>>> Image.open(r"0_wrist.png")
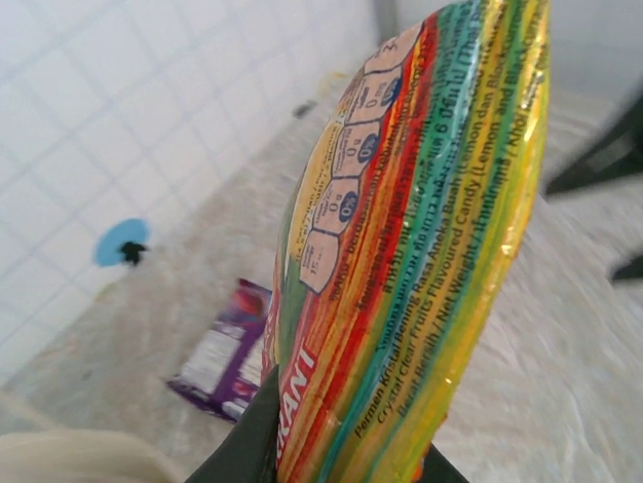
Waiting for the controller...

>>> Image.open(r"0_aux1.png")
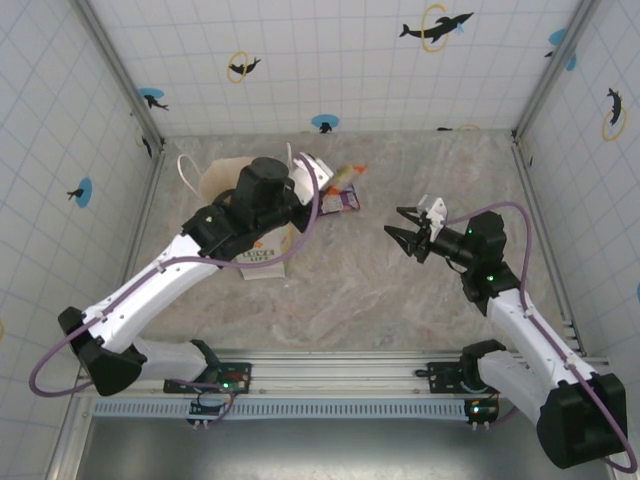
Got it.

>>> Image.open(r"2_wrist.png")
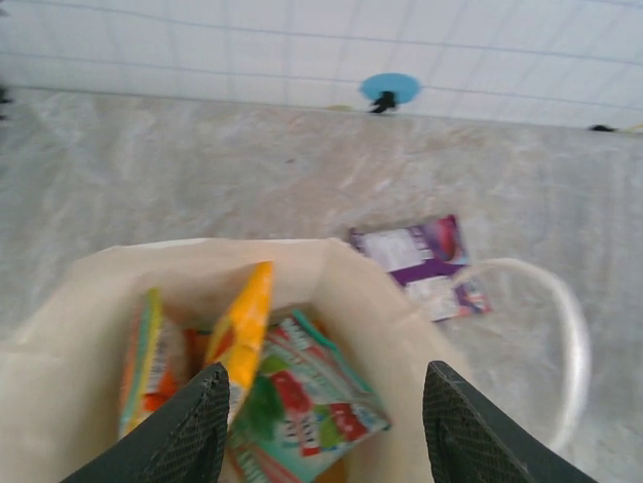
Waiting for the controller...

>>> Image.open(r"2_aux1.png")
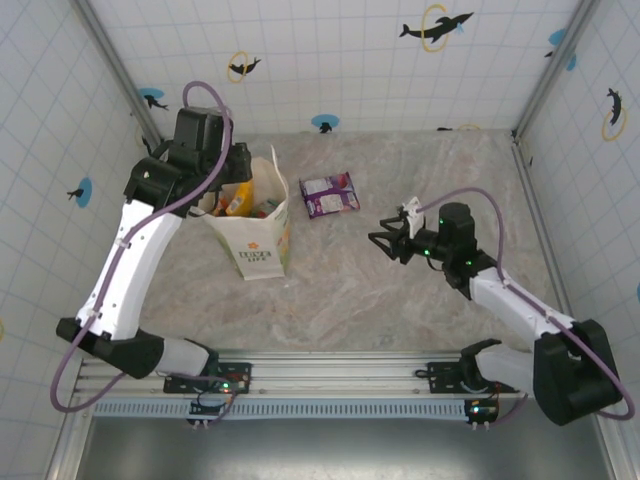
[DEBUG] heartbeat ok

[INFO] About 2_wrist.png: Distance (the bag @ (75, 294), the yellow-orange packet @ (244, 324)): 9.4 centimetres.
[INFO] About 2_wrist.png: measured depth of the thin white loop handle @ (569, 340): 49.5 centimetres.
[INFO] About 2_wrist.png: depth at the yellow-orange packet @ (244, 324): 24.9 centimetres.
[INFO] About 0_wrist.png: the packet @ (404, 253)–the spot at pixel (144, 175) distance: 59.0 centimetres.
